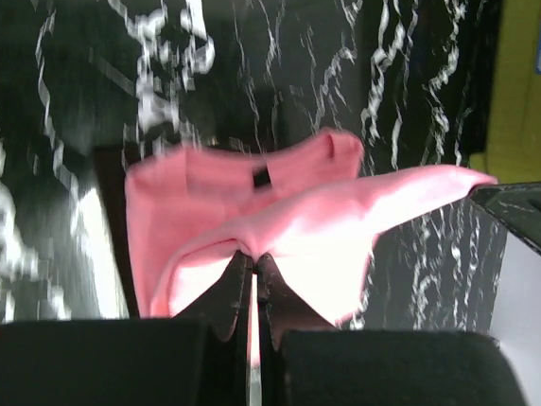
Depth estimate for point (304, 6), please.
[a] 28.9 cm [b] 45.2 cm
a
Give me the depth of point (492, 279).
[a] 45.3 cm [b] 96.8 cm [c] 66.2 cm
c
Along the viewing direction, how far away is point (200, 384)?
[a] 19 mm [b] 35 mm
b
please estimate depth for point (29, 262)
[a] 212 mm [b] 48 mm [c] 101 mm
a
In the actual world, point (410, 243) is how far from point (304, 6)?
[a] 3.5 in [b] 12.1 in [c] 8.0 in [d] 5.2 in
b
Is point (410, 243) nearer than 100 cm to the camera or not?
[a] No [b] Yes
b
